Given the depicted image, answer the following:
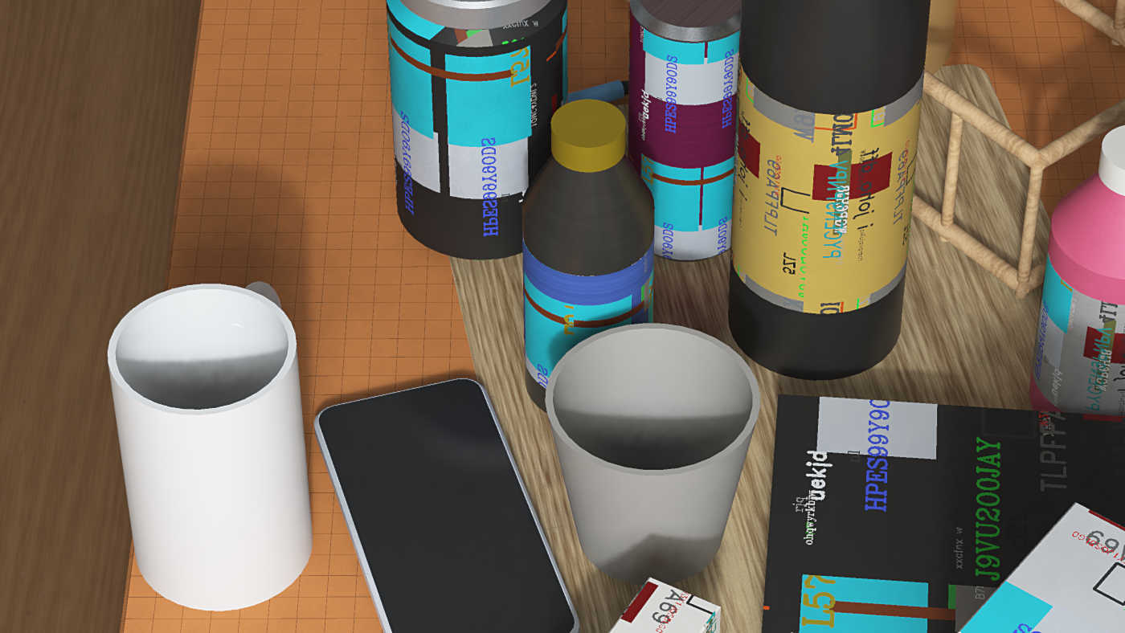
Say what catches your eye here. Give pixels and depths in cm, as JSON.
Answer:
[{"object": "cup", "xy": [652, 425], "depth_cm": 136.6}, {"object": "can", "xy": [685, 120], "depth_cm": 141.9}]

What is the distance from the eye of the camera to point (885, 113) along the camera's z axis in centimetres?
133.0

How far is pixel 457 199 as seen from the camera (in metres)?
1.452

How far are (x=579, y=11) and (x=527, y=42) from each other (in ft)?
0.718

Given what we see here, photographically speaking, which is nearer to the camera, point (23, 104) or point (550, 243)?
point (550, 243)

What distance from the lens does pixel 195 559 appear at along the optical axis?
4.313 ft

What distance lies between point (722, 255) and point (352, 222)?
0.169 metres

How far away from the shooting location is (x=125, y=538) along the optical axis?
2.308 meters

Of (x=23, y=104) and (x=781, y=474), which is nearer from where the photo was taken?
(x=781, y=474)

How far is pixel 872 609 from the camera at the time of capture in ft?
4.242

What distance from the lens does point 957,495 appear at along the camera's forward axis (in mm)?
1337

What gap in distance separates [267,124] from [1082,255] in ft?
1.364

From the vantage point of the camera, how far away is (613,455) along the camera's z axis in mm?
1369

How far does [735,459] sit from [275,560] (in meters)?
0.190

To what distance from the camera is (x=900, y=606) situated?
4.245 feet

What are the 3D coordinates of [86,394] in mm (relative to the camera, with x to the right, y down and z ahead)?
(-346, 57, 2410)

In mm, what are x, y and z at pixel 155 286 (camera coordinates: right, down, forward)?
(-306, -23, 2493)
